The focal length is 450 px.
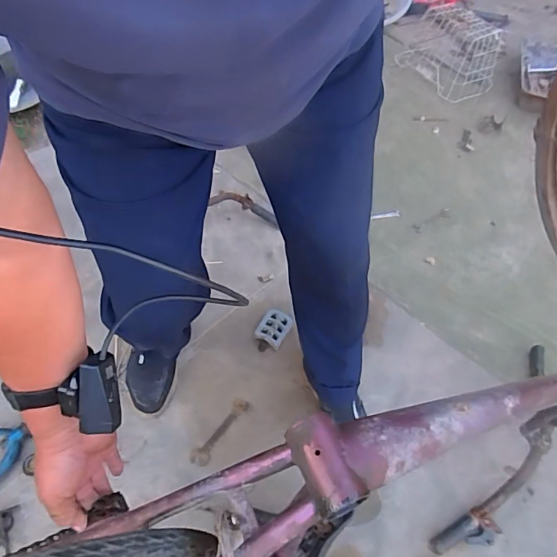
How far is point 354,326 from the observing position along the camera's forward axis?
0.807m

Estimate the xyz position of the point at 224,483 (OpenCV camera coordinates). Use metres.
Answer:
(-0.043, 0.163, 0.356)

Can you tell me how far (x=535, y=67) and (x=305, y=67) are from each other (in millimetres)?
2057

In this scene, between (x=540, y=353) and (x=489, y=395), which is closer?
(x=489, y=395)

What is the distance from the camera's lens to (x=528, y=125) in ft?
5.394

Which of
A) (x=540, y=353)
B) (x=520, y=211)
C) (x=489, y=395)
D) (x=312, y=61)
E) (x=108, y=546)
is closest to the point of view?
(x=108, y=546)

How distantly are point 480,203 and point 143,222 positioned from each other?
124.9 centimetres

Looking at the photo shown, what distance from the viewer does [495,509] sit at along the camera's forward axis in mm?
870

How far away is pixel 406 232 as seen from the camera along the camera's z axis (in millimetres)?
1347

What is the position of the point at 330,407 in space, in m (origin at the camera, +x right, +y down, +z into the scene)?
(0.108, 0.268, 0.926)

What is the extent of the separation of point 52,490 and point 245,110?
0.395 meters

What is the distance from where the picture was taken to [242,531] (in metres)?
0.350

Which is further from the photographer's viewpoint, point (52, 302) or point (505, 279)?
point (505, 279)

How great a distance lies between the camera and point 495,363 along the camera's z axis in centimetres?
109.4

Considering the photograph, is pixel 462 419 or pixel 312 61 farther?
pixel 462 419

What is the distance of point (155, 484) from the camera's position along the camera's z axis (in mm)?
878

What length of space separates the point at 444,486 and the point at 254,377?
1.535 ft

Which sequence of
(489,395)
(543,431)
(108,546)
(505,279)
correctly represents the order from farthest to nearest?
(505,279) > (543,431) > (489,395) > (108,546)

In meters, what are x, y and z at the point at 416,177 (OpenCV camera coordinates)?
(0.459, -0.337, 1.493)

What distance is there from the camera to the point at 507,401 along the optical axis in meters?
0.448

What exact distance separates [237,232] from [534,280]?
86.0 centimetres

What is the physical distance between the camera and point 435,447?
0.383 metres

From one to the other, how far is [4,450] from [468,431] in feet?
2.666
